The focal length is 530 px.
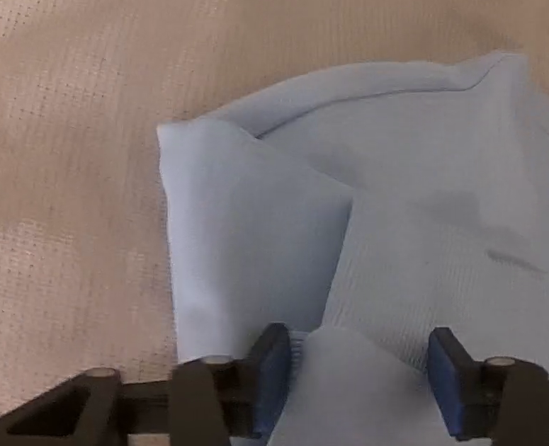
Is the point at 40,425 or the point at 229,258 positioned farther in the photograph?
the point at 229,258

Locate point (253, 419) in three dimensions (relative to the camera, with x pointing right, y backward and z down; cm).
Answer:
(-0.6, -10.6, 4.1)

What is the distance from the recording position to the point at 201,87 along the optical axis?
181 millimetres

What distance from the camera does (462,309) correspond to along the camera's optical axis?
17.2 cm

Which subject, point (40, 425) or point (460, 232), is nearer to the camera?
point (40, 425)

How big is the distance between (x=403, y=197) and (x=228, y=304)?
72 millimetres

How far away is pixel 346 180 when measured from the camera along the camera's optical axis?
0.180 m

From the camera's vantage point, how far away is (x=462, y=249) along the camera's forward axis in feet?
0.589

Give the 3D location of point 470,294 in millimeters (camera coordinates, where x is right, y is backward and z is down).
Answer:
(68, -175, 25)

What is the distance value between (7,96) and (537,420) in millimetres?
179

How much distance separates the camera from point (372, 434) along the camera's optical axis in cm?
15.4

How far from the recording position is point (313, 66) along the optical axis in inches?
7.61

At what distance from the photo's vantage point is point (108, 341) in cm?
14.6

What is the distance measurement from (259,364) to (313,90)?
0.350 feet

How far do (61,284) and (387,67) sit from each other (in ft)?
0.455

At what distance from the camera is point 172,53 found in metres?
0.183

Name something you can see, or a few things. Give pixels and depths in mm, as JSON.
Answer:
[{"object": "light blue T-shirt", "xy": [483, 219], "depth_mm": 185}, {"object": "white bed cover", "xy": [93, 42], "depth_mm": 177}]
